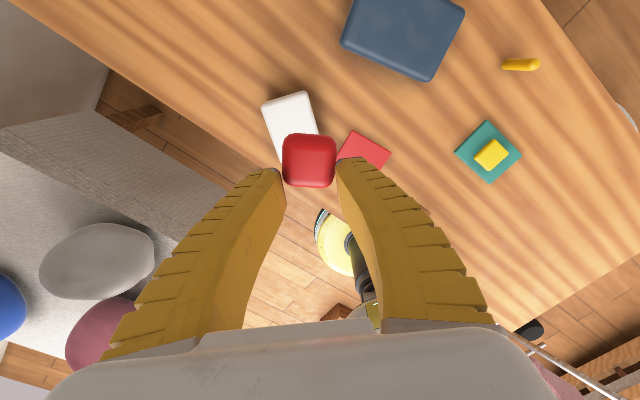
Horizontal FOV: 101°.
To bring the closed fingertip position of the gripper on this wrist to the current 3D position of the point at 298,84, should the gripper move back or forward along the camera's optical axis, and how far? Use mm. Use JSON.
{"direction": "forward", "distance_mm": 354}

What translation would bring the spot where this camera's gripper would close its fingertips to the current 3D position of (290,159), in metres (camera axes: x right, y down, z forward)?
(-0.011, -0.015, -0.009)

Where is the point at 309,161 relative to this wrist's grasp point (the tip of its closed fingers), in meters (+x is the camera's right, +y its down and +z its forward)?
(0.000, -0.014, -0.009)

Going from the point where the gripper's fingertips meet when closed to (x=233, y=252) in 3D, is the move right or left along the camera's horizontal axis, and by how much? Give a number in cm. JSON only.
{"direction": "left", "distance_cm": 2.6}

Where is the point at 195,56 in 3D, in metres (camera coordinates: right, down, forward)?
(-0.232, -0.267, 0.496)

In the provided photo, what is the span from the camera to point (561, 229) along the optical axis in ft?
2.276

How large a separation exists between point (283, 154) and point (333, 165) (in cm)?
3.1

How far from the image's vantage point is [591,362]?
1967 millimetres

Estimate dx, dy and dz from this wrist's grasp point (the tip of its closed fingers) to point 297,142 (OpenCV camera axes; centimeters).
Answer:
(-0.7, -2.5, -1.3)

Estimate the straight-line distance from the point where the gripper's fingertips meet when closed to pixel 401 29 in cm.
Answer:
40.6

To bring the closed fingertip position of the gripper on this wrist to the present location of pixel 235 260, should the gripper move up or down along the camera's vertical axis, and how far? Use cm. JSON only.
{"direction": "down", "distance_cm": 3.1}

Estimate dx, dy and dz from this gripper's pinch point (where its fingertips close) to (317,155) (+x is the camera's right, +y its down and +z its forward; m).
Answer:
(0.005, -0.018, -0.011)

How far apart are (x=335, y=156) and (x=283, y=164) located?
1.27 inches

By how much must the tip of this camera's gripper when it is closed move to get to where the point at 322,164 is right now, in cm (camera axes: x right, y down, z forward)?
(0.8, -1.3, -0.8)

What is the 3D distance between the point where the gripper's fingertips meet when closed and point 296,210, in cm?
131.5

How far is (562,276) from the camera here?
0.769 m

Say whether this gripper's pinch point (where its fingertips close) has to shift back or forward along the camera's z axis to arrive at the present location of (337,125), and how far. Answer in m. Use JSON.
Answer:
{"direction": "forward", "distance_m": 0.392}

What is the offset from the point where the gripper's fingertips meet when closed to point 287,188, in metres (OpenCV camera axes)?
(-0.166, -0.052, 1.246)

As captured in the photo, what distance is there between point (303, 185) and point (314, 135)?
0.103 ft

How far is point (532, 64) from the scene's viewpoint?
43.9cm
